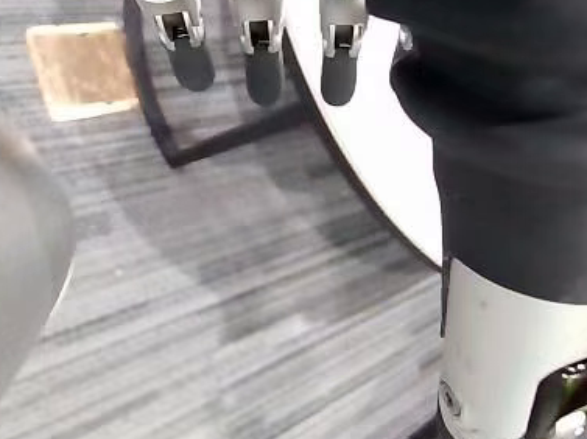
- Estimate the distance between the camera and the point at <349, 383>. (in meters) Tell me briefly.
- Estimated at 0.661 m.
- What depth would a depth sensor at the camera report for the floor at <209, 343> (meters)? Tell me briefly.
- Roughly 0.571 m from the viewpoint.
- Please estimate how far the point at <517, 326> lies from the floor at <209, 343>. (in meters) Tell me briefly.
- Roughly 0.534 m.
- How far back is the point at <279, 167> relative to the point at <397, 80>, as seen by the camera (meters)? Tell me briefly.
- 0.558 m farther.
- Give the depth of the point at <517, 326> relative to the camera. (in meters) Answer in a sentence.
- The camera is 0.071 m from the point at <517, 326>.
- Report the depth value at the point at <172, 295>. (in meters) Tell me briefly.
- Depth: 0.555 m.
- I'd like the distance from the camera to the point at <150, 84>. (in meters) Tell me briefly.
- Somewhere near 0.558 m.
